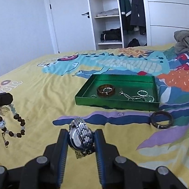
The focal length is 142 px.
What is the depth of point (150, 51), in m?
1.059
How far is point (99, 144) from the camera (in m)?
0.098
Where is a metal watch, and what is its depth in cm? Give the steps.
Position in the image: (81, 138)
Edge pixels: (74, 119), (87, 155)
Apparent span = sqrt((87 - 74)^2 + (155 - 119)^2) = 38 px
Actual span ≈ 3.2 cm
Depth = focal length * actual span / apparent span = 142 * 3.2 / 38 = 12.0 cm
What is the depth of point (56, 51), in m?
2.860
